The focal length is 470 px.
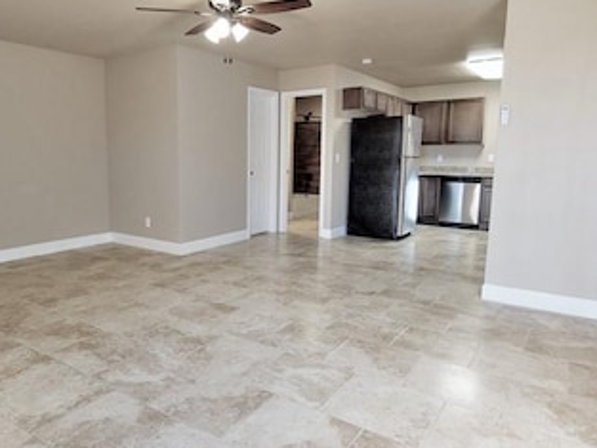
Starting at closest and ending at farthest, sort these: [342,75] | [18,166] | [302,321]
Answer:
1. [302,321]
2. [18,166]
3. [342,75]

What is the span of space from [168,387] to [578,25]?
3548mm

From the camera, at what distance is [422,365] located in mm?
2760

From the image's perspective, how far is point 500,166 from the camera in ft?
12.6

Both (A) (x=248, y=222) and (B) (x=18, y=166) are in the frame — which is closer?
(B) (x=18, y=166)

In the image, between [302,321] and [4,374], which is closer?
[4,374]

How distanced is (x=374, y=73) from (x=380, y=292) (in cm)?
383

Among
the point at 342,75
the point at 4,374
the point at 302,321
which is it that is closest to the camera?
the point at 4,374

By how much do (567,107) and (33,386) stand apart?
12.6ft

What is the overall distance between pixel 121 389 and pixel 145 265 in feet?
8.44

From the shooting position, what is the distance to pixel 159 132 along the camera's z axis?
516 centimetres

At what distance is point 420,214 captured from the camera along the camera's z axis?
7968 millimetres

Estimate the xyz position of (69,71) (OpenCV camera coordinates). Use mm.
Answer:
(-2656, -1759, 5104)

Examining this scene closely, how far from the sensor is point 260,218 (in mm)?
6772

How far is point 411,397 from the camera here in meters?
2.40

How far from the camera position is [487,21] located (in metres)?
4.27

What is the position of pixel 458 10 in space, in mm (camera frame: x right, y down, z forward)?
(1235, -1704, 3927)

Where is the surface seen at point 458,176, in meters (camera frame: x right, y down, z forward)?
(2.35, -0.73, 7.51)

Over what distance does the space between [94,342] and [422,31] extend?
388 centimetres

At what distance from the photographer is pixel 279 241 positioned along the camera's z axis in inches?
246

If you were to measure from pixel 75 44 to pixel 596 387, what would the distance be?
5147 mm

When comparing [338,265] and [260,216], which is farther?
[260,216]

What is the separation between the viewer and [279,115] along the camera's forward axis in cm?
673
